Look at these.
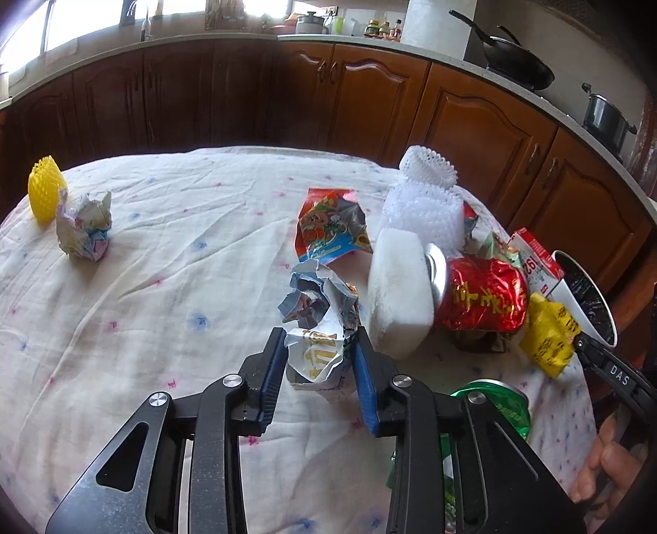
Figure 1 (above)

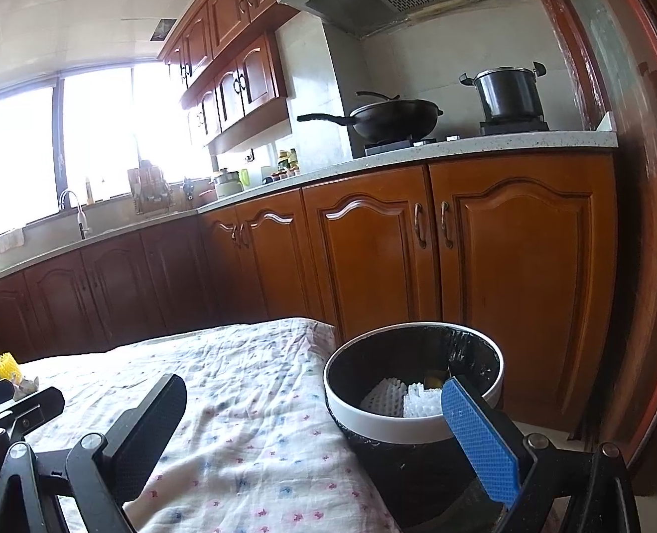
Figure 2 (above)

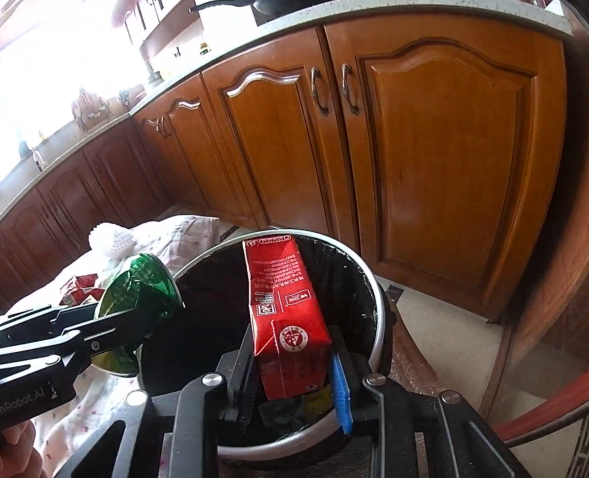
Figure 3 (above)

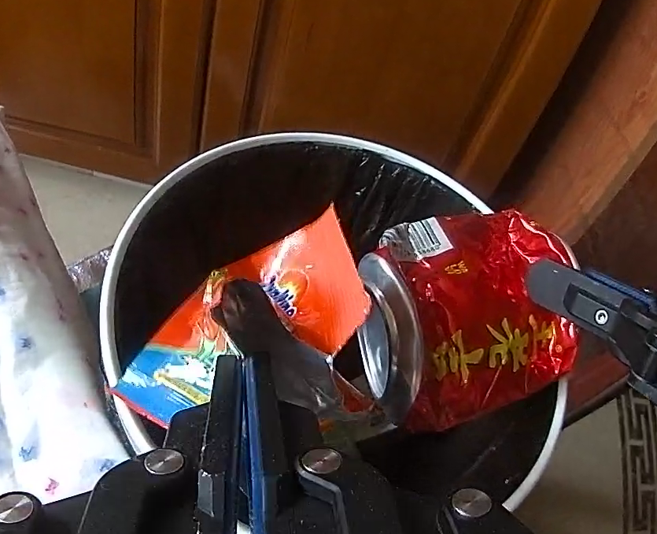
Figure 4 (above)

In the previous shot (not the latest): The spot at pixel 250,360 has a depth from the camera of 87 mm.
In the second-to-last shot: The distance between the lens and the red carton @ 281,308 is 107 mm.
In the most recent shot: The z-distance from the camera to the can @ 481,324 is 187 mm.
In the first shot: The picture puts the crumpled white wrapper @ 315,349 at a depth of 107 mm.
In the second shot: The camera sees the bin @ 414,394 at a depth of 287 mm.
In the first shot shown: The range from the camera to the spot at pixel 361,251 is 220 mm.
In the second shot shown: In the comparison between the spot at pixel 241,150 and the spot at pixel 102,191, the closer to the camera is the spot at pixel 102,191.
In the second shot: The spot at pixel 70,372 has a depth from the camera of 420 mm.
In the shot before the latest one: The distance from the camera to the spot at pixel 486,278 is 469 mm.
